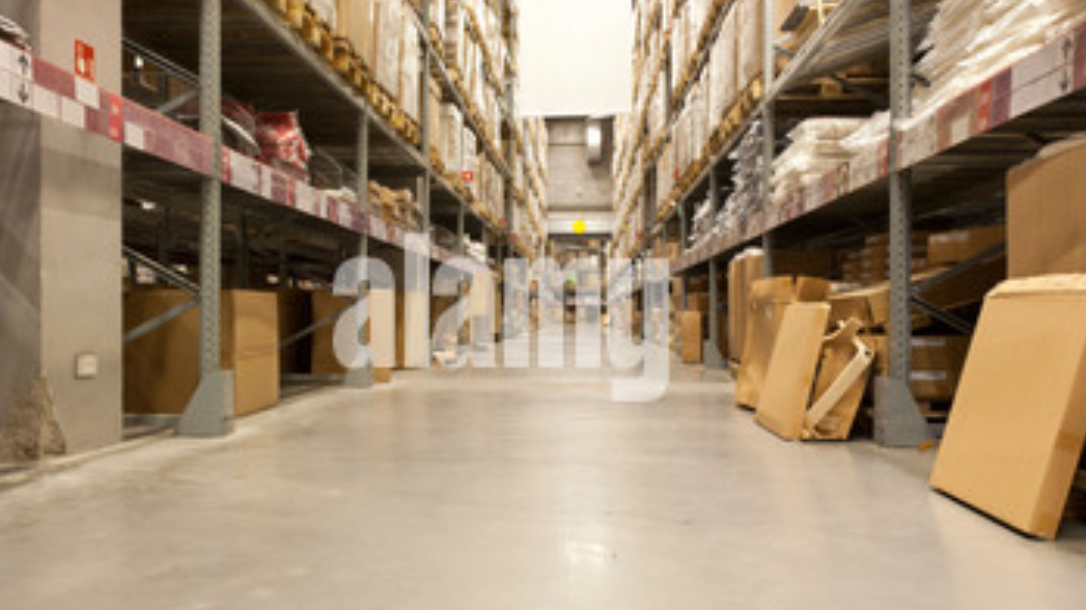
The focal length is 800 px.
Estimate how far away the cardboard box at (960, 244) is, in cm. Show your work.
Edges: (926, 252), (1004, 237)
Real size ~ 36.5 cm
Size in pixels = sqrt((1004 - 926)**2 + (252 - 237)**2) = 79 px
Distance from the camera = focal length * real size / size in pixels = 800 * 36.5 / 79 = 369.6 cm
